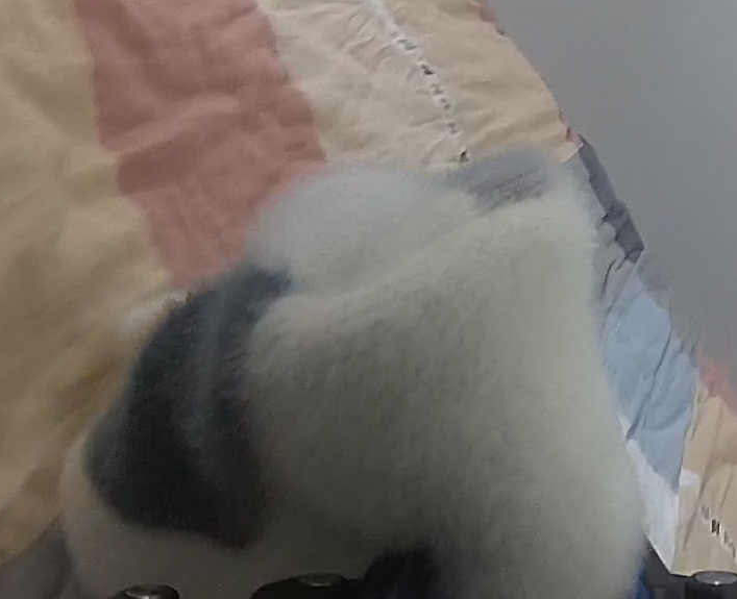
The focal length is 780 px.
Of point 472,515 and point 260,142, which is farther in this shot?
point 260,142

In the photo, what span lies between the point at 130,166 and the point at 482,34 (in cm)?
59.0

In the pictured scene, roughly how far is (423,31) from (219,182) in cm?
41.3

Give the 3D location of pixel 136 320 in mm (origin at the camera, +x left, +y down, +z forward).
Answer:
(100, 7, 324)

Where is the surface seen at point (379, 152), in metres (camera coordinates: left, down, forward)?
(-0.006, -0.107, 0.567)

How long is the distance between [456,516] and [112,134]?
1.005 feet

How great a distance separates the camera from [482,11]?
901 mm

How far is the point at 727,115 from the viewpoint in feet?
5.442

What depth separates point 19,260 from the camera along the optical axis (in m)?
0.274

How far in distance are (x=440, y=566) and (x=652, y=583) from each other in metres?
0.033

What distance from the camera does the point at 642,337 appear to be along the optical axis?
0.820m

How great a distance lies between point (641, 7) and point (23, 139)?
5.538 ft

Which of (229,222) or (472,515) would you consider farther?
(229,222)

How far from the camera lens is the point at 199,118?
0.411 m

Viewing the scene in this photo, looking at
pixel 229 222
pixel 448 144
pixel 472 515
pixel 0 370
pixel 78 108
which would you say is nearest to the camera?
pixel 472 515

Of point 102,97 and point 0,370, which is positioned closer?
point 0,370

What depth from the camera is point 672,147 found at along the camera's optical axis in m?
1.742

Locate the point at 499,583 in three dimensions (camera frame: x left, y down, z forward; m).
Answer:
(-0.018, 0.041, 0.107)

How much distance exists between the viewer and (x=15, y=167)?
0.937ft

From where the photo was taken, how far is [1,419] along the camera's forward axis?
0.248m

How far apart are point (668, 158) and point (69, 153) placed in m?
1.675

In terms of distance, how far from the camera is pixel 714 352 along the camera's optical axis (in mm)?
1851

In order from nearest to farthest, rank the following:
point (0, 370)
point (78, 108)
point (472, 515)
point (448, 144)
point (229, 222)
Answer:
1. point (472, 515)
2. point (0, 370)
3. point (78, 108)
4. point (229, 222)
5. point (448, 144)
